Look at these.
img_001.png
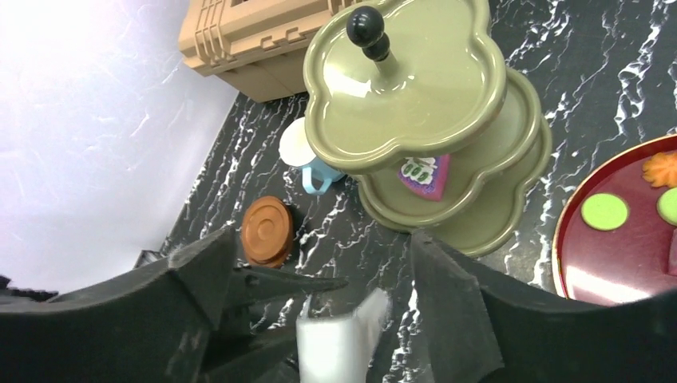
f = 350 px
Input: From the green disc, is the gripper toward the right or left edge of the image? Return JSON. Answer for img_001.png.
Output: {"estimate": "left"}
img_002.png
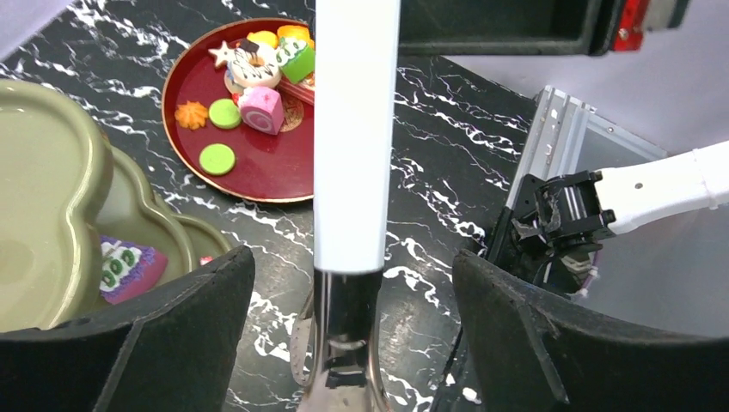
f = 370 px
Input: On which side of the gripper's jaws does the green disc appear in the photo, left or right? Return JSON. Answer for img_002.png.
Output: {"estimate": "left"}
